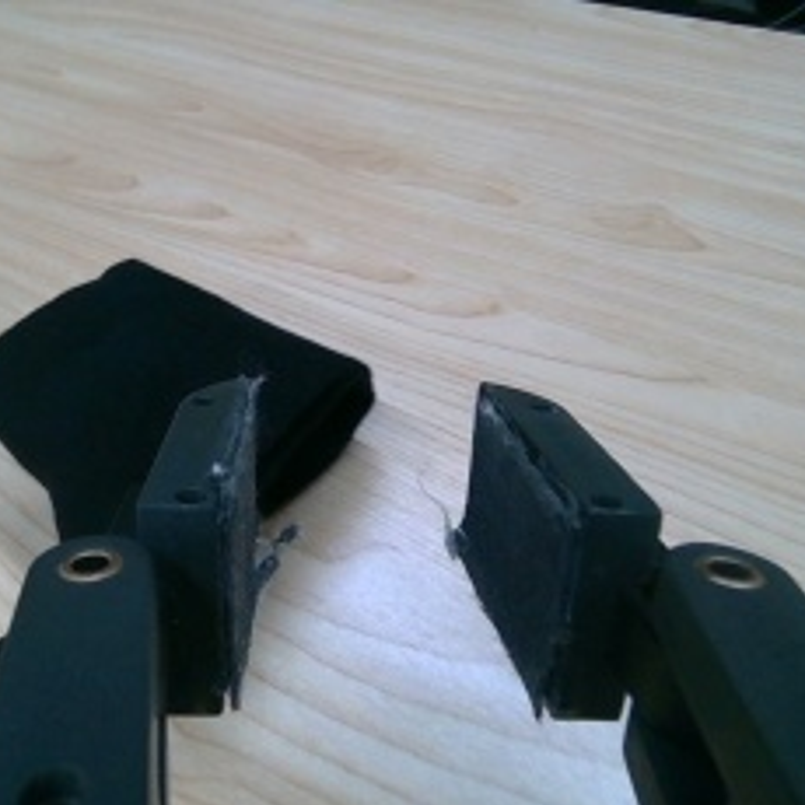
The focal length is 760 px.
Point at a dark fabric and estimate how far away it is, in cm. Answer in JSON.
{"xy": [78, 379], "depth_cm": 19.1}
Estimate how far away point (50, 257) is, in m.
0.296
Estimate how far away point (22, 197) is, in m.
0.328
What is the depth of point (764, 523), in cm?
18.9
